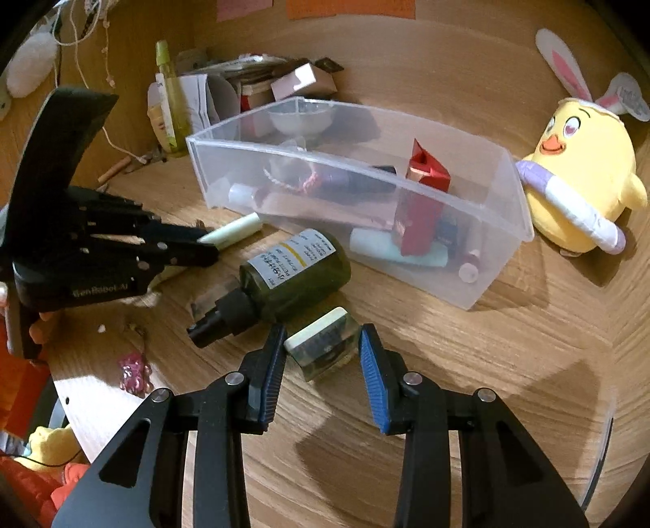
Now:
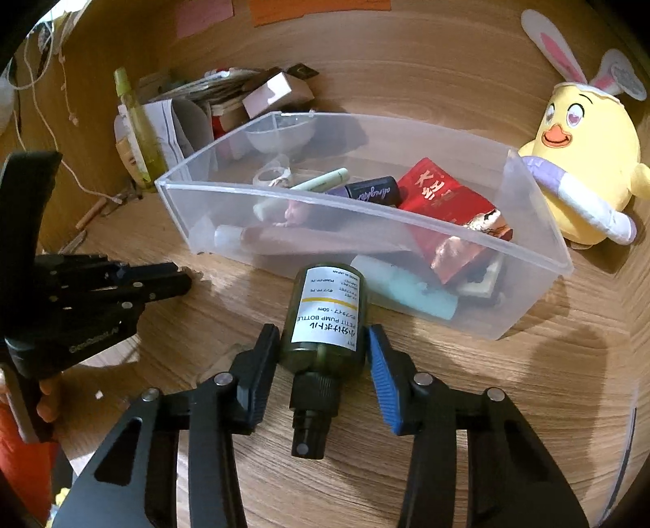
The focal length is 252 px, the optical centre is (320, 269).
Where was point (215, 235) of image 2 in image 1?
[230, 192]
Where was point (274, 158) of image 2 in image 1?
[293, 139]
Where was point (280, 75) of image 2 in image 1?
[308, 66]
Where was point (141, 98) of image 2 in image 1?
[177, 70]
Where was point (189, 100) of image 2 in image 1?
[223, 77]
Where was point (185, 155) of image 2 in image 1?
[212, 124]
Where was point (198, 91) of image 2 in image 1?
[232, 70]
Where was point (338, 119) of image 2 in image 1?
[355, 110]
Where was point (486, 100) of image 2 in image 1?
[495, 109]
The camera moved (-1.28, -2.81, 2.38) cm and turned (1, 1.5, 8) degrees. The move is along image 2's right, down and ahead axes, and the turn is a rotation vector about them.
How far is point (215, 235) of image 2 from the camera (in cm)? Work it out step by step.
Match in image 1: (230, 192)
Lens distortion: too large to triangulate
Depth by eye ≈ 17.6 cm
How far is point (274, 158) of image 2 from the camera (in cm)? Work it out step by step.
Match in image 1: (293, 139)
Lens distortion: too large to triangulate
Depth by eye ≈ 26.7 cm
